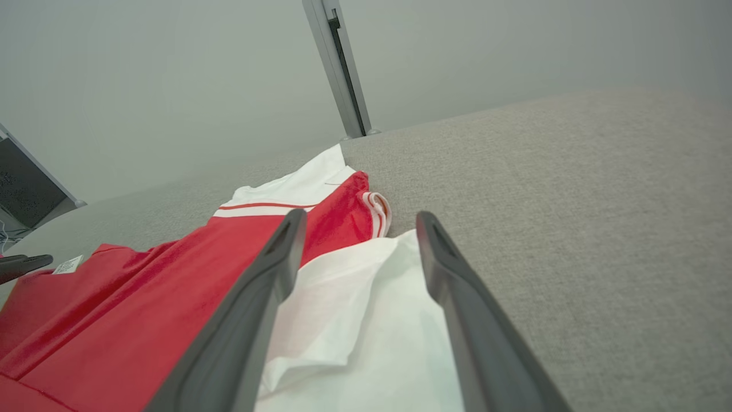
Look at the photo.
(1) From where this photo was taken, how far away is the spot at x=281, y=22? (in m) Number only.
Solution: 0.554
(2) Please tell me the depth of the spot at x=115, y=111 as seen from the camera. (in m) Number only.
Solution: 0.693
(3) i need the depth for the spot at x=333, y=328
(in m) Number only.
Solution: 0.136
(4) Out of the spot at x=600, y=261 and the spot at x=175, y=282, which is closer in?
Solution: spot at x=600, y=261
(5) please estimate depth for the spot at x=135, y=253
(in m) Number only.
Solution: 0.240
